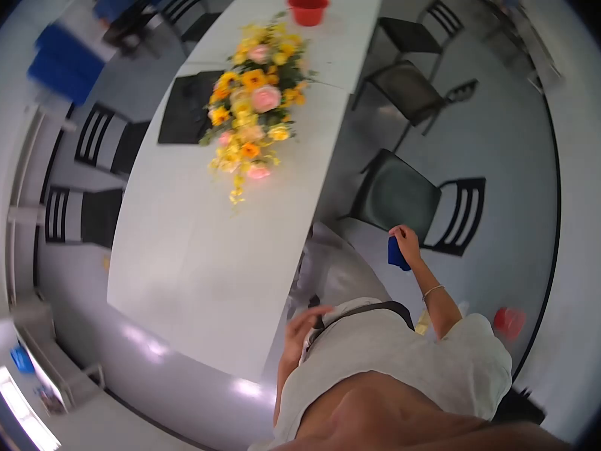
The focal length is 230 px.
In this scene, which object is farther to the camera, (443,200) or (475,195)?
(443,200)

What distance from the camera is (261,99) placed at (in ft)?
1.89

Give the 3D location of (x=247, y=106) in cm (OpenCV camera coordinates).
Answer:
(-15.0, -34.2, 59.0)

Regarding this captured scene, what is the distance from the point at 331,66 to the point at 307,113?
0.819 feet

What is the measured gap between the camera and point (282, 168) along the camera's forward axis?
0.74 meters

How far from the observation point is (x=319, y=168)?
2.455ft

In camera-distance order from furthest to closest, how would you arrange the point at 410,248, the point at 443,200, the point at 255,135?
the point at 443,200 > the point at 255,135 > the point at 410,248

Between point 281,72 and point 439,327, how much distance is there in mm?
810

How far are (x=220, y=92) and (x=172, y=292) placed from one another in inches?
30.80

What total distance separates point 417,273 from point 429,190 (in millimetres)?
710

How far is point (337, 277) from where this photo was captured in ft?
2.32

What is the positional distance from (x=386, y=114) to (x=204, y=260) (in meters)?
1.66

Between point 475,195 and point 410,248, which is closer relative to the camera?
point 410,248

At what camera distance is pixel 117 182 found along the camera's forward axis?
3.742 feet

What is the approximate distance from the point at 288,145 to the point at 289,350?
0.61 metres

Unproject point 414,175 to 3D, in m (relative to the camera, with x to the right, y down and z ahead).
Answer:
(0.580, -0.255, 1.051)

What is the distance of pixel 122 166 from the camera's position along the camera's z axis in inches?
44.32

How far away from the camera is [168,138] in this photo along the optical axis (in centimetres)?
73.9

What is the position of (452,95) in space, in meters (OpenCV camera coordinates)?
(0.830, -0.701, 0.901)

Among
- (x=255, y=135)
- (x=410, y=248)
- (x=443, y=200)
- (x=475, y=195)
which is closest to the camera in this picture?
(x=410, y=248)

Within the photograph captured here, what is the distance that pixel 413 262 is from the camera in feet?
1.77

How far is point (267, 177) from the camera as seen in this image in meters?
0.74
